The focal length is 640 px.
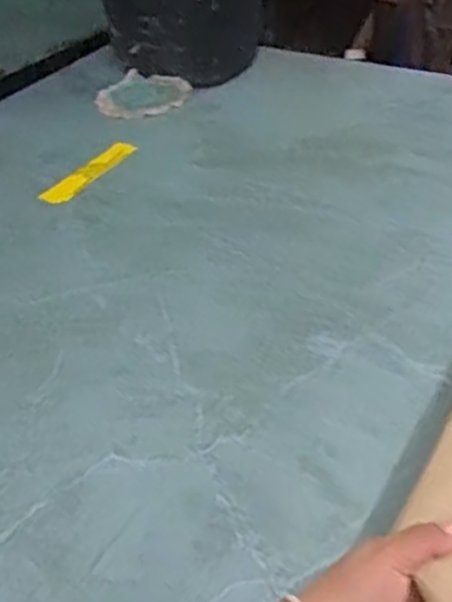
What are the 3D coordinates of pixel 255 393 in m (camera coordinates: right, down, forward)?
(0.029, 0.095, 0.668)

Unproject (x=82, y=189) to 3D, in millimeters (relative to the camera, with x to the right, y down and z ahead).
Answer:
(-221, -171, 970)

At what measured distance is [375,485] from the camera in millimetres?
583

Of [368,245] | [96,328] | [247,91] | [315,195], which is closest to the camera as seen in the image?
[96,328]

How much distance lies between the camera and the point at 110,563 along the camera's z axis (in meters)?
0.543

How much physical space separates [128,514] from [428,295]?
41.4cm

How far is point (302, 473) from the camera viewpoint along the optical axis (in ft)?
1.958

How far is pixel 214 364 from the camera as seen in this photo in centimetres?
70.3

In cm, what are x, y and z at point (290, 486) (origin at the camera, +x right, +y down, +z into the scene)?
(5.7, 16.5, 58.6)

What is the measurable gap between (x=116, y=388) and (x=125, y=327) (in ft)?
0.305

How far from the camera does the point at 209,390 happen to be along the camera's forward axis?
0.674 meters

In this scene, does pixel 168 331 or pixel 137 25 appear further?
pixel 137 25

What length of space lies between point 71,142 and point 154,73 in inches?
10.54

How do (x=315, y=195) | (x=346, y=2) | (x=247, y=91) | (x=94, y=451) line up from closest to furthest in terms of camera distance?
(x=94, y=451)
(x=315, y=195)
(x=247, y=91)
(x=346, y=2)

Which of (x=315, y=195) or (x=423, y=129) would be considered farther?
(x=423, y=129)

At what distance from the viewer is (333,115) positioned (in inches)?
43.60

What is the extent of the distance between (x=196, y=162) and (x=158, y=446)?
0.509 meters

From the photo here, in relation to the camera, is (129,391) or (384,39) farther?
(384,39)

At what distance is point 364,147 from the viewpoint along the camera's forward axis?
1.011 meters

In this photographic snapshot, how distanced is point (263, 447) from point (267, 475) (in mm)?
30

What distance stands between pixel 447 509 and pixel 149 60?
1.066 m

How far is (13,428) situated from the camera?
64.5 centimetres

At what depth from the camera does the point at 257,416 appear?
25.46 inches
